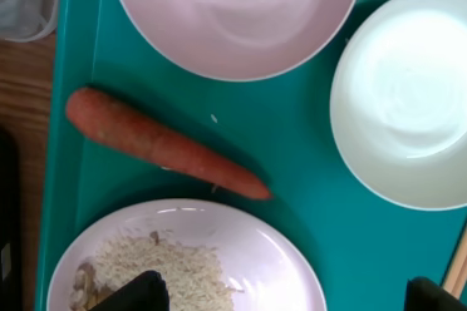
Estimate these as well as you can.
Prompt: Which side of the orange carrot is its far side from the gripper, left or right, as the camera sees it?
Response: left

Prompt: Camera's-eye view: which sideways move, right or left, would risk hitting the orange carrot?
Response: left

